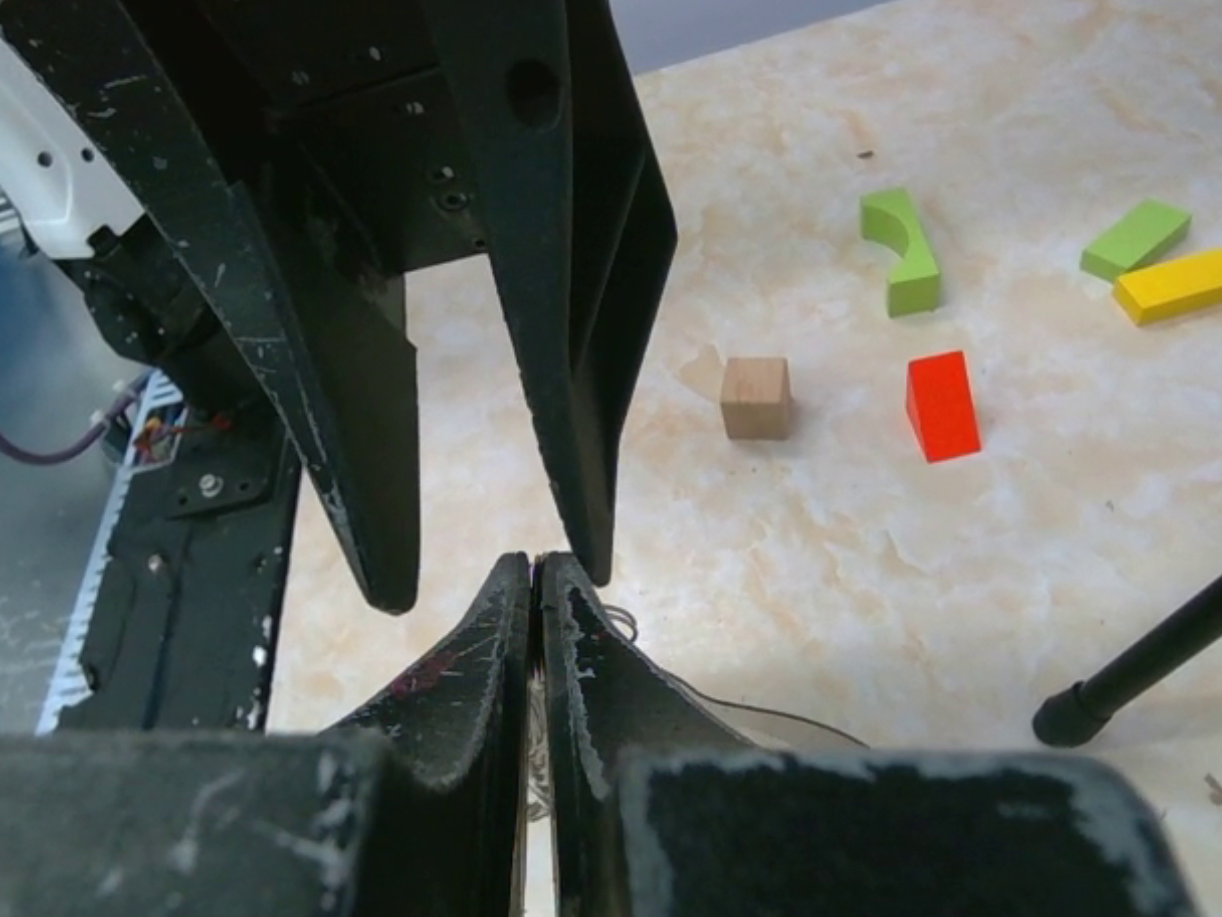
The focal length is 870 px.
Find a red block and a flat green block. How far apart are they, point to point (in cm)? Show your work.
Red block: at (941, 407), depth ≈ 40.3 cm
Flat green block: at (1136, 238), depth ≈ 43.8 cm
Gap in the image plane ≈ 14.5 cm
Depth gap = 43.8 - 40.3 = 3.5 cm
Straight-line distance = √(gap in the image plane² + depth gap²) = √(14.5² + 3.5²) = 14.9 cm
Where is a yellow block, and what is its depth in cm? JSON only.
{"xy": [1180, 286], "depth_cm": 41.4}
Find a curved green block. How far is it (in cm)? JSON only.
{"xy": [905, 248], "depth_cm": 48.1}
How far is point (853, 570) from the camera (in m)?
0.39
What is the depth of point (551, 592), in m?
0.12
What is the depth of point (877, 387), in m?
0.44
